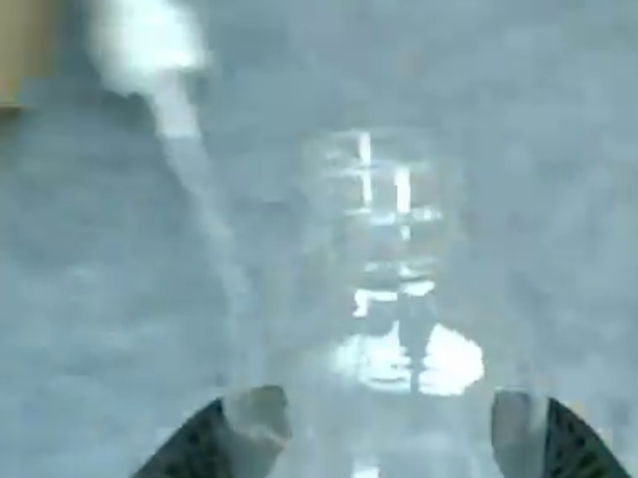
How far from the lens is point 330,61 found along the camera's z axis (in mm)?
220

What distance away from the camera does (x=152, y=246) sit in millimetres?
223

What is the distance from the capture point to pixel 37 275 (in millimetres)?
223

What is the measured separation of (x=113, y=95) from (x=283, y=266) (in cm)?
6.6

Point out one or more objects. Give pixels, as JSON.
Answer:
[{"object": "uncapped bottle", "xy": [389, 300]}]

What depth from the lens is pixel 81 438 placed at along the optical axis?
22.9cm

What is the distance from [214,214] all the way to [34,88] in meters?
0.06

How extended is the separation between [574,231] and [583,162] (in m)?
0.02

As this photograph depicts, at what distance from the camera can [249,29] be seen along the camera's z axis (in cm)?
21.8

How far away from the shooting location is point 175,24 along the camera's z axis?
0.21 metres

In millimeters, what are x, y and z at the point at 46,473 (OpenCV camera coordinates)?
(-78, 68, 229)

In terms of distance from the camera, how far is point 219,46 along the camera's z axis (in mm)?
218

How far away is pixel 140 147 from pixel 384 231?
0.07m

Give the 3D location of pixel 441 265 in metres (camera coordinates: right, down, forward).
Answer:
(0.036, 0.008, 0.219)

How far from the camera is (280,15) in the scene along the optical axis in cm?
21.8
